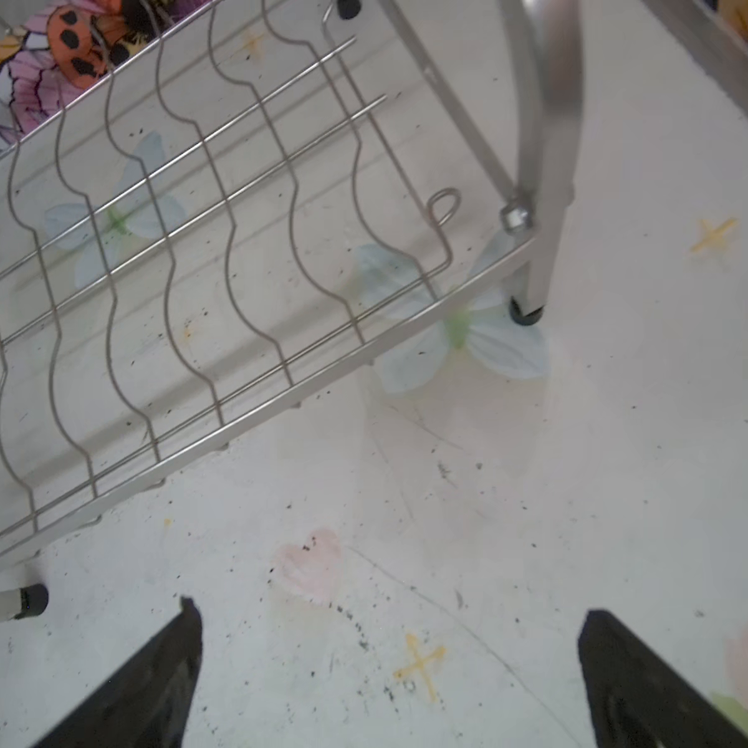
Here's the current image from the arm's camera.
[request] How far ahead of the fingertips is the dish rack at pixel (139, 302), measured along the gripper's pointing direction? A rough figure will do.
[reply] Roughly 20 centimeters.
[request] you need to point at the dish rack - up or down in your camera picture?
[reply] Should be up.
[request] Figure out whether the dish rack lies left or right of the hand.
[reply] For the dish rack, it's left.
